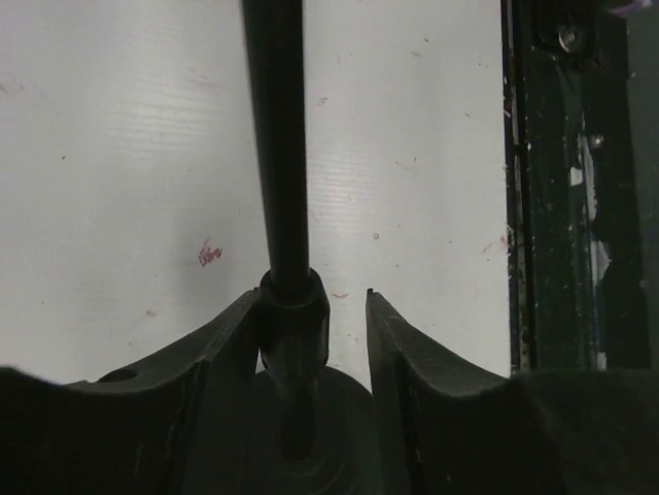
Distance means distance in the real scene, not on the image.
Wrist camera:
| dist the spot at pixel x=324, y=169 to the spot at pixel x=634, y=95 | 335mm |
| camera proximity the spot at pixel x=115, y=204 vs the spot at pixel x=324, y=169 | the spot at pixel x=115, y=204 |
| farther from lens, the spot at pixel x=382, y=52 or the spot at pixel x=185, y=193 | the spot at pixel x=382, y=52 |
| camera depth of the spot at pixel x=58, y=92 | 243mm |
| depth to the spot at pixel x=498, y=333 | 318mm |
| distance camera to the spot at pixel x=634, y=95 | 394mm |
